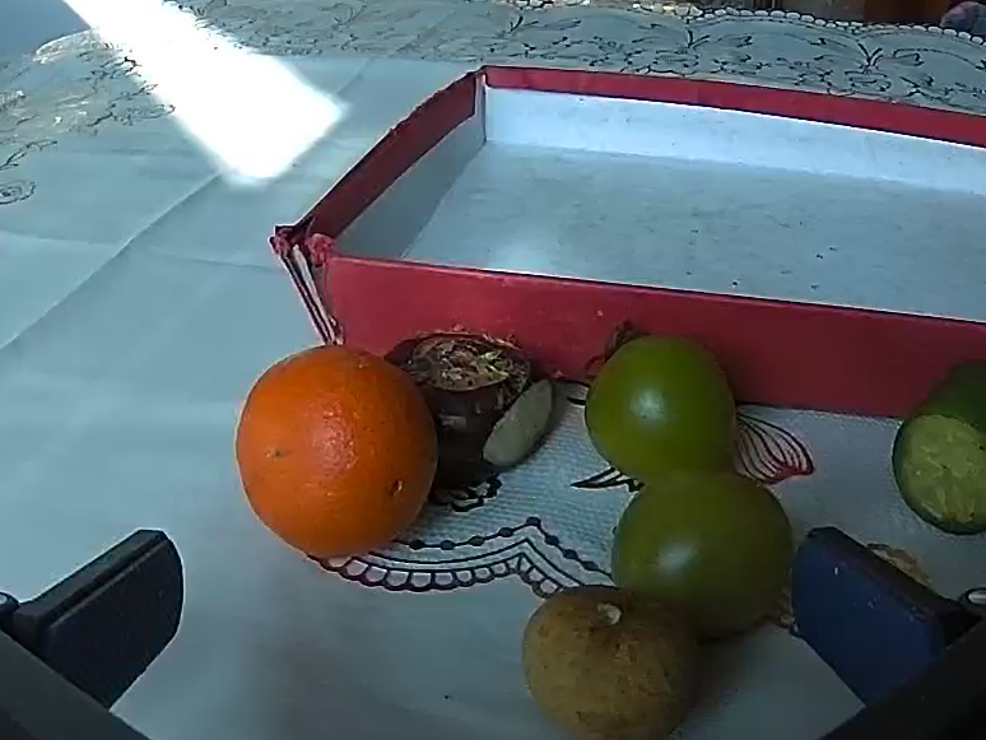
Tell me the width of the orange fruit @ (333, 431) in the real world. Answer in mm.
About 40mm.

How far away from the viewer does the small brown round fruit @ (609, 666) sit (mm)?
About 143mm.

